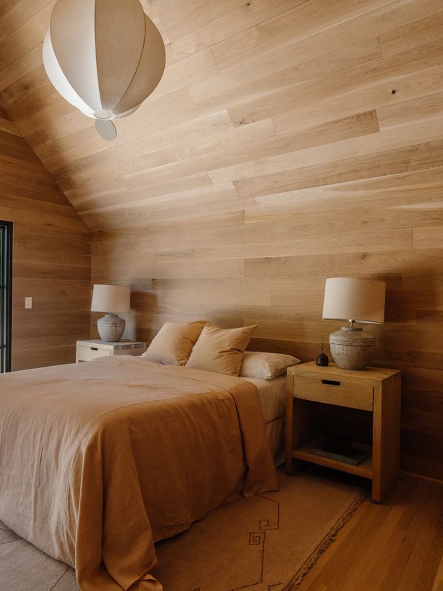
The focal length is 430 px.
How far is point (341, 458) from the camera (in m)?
2.604
